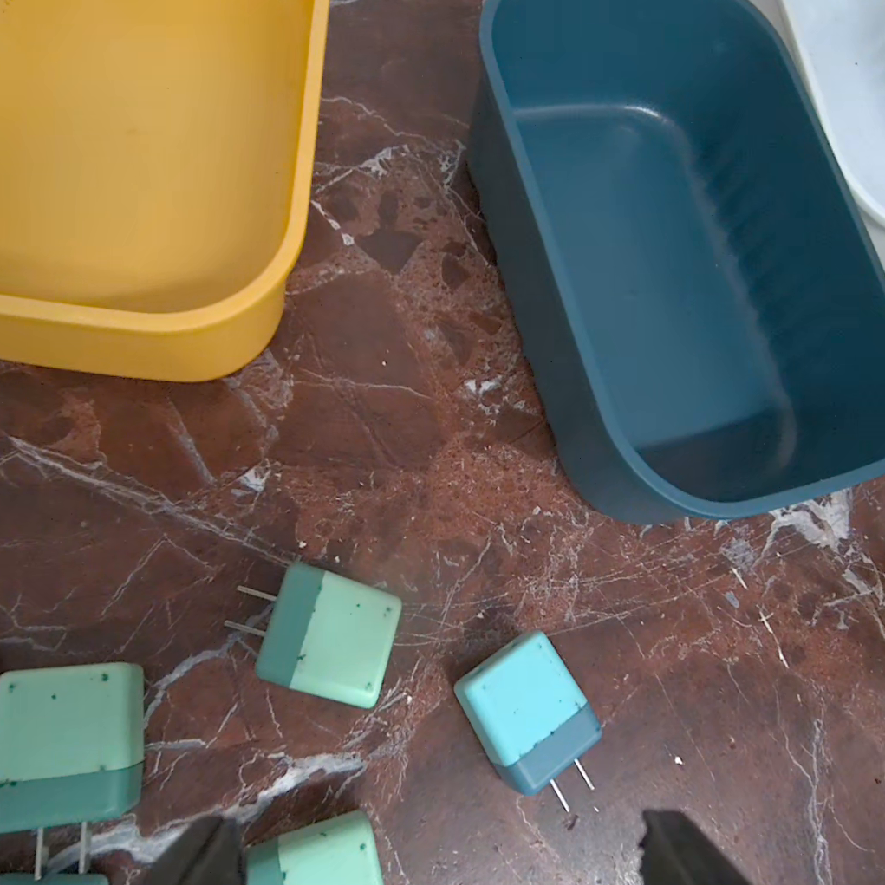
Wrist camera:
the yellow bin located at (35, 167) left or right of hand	Left.
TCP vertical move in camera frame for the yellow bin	Up.
